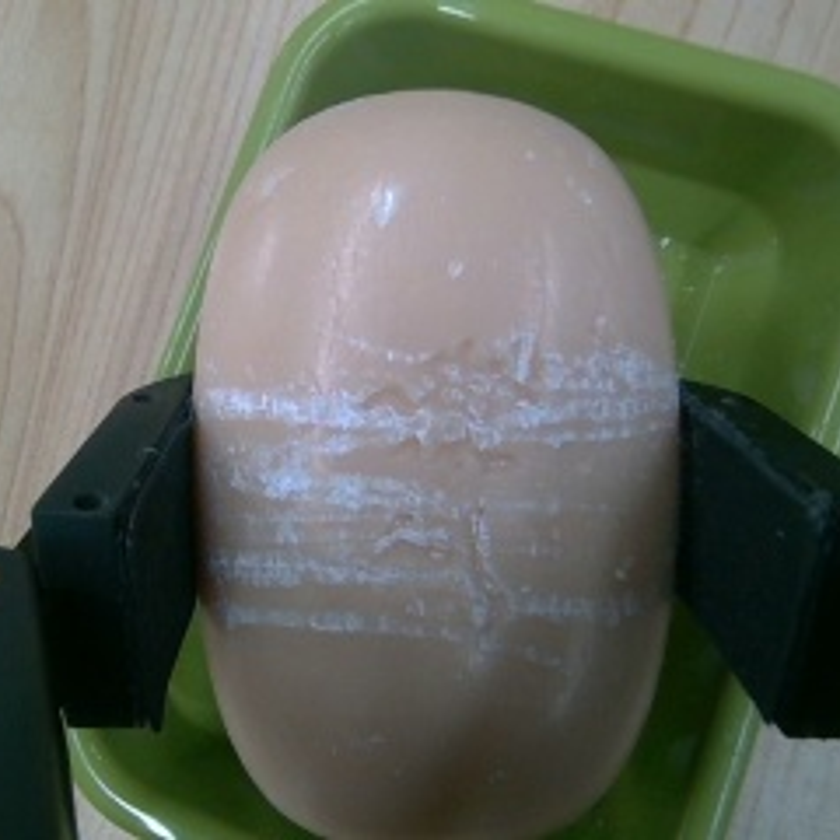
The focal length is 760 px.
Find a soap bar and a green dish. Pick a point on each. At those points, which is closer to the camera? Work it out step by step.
Soap bar: pixel (439, 376), depth ≈ 7.7 cm
Green dish: pixel (757, 155), depth ≈ 11.3 cm
Depths: 7.7 < 11.3
Answer: soap bar
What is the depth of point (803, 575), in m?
0.07
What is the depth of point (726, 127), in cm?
11.2
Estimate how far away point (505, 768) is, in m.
0.08
